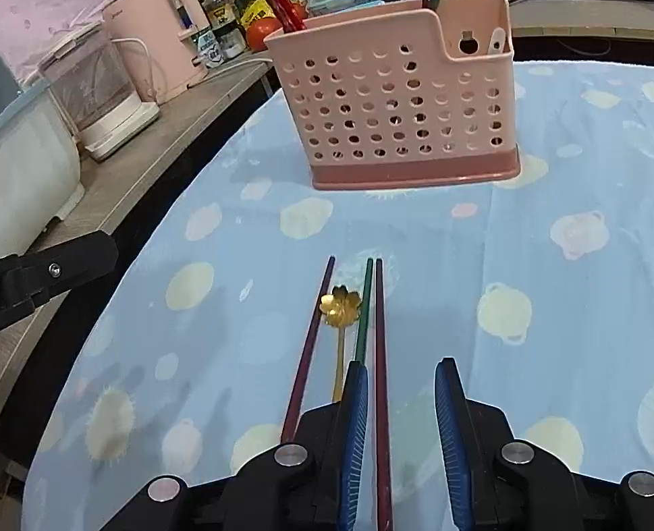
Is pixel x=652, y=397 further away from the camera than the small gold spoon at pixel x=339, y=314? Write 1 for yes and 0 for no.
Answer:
0
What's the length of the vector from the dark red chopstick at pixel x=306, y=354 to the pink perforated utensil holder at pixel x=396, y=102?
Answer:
roughly 19.4 centimetres
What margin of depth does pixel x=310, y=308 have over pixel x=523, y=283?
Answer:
roughly 5.1 centimetres
